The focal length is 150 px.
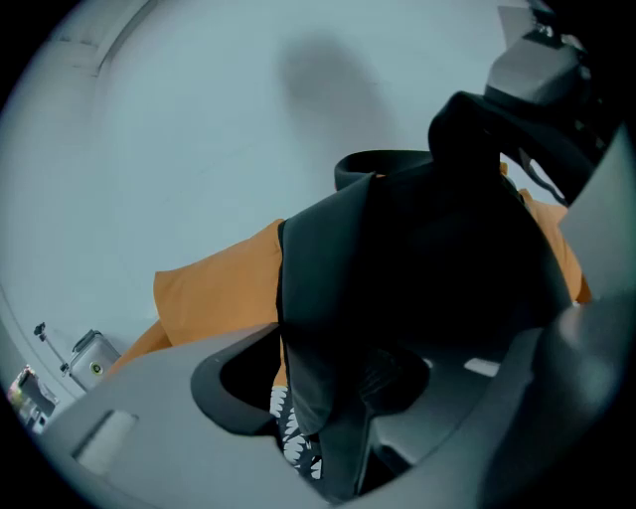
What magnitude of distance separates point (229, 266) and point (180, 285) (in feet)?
0.698

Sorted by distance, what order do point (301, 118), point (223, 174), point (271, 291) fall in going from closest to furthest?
1. point (271, 291)
2. point (301, 118)
3. point (223, 174)

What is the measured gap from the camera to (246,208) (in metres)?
0.399

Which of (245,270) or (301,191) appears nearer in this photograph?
(245,270)

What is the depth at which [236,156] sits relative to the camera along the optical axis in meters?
0.346

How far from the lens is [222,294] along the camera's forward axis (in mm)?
274

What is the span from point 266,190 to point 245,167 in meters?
0.091

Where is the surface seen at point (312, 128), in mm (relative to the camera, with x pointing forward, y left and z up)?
(303, 11, 298)

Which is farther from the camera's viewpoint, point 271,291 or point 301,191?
point 301,191

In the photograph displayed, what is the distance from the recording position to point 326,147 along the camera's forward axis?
317 millimetres

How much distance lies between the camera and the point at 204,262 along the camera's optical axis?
1.092 ft

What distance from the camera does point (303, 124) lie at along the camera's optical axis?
0.301m

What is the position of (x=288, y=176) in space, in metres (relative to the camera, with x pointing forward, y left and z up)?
(0.354, 0.072, 0.192)

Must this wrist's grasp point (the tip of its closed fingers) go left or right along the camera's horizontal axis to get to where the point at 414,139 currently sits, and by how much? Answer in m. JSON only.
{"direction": "right", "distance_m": 0.230}

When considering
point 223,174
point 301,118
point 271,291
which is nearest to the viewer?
point 271,291

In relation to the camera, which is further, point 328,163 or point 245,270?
point 328,163

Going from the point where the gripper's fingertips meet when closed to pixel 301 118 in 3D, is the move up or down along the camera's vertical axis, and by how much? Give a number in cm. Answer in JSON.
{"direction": "up", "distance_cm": 38.0}

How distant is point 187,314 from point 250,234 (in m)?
0.284

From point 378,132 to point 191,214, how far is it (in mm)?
622

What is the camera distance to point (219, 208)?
16.11 inches

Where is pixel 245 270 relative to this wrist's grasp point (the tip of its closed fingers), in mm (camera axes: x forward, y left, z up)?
(160, 144, 17)

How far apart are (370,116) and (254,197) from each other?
1.183ft

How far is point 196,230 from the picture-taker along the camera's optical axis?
17.60 inches

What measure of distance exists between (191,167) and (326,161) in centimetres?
44.1

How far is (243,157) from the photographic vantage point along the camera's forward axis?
34.7 centimetres

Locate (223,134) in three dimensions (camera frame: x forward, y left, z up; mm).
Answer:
(324, 270, 338)

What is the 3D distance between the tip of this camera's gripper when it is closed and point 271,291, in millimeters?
169
